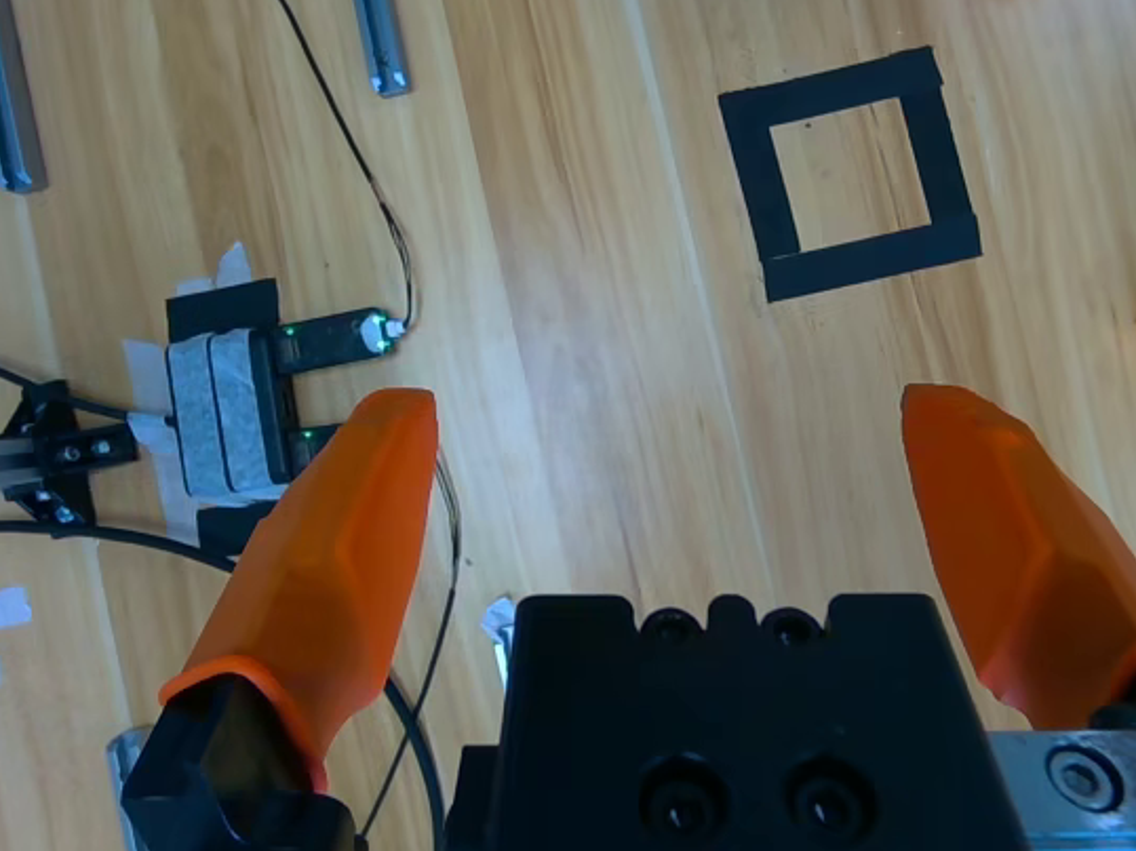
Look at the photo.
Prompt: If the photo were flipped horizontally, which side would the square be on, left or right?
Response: Left

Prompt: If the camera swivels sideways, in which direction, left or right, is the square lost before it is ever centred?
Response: Left

